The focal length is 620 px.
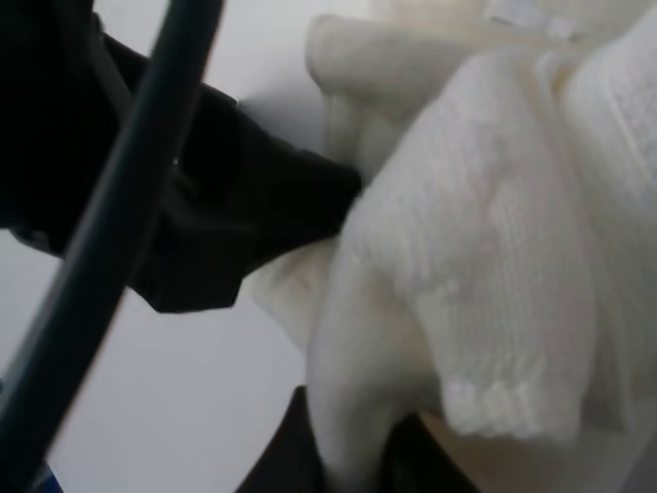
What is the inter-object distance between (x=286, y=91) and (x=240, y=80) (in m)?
0.024

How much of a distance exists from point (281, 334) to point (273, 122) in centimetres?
7.5

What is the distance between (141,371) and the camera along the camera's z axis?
300mm

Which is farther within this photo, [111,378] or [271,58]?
[111,378]

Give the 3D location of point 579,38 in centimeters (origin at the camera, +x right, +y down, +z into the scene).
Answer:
(5.7, -4.8, 14.4)

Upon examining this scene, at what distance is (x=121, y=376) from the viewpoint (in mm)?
315

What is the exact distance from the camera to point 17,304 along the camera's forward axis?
394mm

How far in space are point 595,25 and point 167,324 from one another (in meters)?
0.207

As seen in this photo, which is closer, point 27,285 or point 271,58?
point 271,58

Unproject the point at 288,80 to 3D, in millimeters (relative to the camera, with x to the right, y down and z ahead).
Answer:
(-14, -56, 207)

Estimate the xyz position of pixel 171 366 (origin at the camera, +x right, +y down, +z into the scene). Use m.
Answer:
(-0.071, 0.052, 0.281)

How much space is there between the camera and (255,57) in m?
0.216

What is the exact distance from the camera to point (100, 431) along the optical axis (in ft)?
1.115

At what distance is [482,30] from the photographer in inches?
6.26

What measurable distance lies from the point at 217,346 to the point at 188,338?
0.020 m

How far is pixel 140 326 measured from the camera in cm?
29.5

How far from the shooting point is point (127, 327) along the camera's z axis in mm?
303

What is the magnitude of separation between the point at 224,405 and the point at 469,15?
175 millimetres

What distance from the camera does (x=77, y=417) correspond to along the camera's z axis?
0.358 meters

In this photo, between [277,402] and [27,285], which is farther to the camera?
[27,285]
